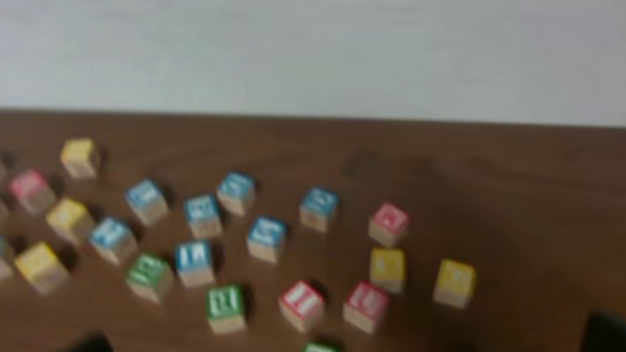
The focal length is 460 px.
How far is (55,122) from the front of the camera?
2.073 feet

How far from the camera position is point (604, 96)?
22.37 inches

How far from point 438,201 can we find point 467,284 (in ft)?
0.416

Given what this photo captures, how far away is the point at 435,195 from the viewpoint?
531mm

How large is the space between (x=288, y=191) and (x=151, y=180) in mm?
166

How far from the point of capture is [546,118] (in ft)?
1.966

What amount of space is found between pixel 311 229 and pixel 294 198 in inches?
1.90

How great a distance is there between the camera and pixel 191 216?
482 mm

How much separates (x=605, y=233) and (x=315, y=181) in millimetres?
331

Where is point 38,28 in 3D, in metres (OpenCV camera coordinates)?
(-0.323, -0.173, 0.560)

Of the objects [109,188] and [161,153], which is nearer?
[109,188]

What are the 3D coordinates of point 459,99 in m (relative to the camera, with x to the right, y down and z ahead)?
(0.191, -0.098, 0.589)

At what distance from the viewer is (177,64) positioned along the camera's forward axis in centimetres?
58.1

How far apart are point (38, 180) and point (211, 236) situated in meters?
0.204

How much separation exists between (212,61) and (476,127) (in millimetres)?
351

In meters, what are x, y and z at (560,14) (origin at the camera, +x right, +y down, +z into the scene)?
(0.272, -0.177, 0.495)

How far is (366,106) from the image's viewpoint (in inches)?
23.92

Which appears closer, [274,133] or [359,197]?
[359,197]

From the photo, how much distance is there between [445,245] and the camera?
0.485 m

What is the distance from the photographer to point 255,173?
1.839 ft

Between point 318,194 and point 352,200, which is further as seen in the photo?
point 352,200
